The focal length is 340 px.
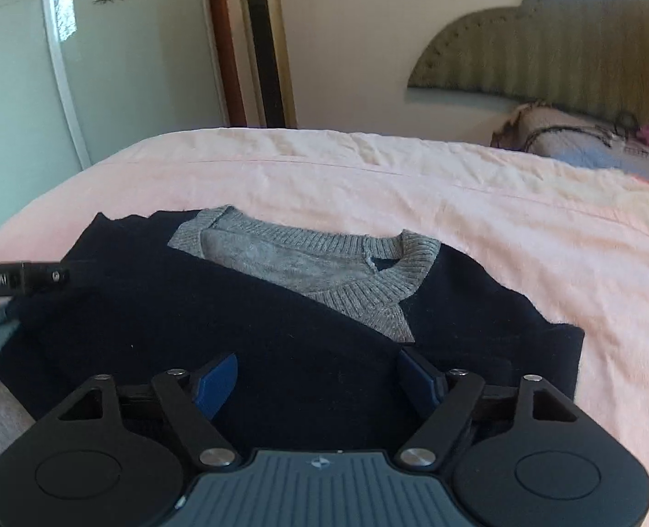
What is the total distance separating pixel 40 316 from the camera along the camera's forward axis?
6.83 inches

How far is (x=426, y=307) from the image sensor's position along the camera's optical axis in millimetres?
169

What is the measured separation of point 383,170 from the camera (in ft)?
1.122

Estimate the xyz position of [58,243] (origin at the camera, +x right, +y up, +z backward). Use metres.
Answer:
(-0.301, 0.026, -0.298)

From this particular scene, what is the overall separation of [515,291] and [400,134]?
1.120 metres

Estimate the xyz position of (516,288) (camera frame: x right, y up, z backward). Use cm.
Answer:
(11.7, -1.4, -18.4)

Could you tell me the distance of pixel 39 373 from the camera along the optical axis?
0.443 ft

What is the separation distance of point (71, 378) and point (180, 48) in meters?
1.322

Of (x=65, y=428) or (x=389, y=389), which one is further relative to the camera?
(x=389, y=389)

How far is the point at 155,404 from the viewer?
81 millimetres

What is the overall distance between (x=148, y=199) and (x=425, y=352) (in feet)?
1.141

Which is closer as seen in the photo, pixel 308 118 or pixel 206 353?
pixel 206 353

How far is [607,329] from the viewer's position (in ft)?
0.465

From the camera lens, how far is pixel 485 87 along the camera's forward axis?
921 mm

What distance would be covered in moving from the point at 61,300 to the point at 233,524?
22.8 centimetres

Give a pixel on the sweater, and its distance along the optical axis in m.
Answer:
(232,319), 0.168 m

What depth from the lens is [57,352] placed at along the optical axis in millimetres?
147

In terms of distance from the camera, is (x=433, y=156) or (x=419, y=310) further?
(x=433, y=156)
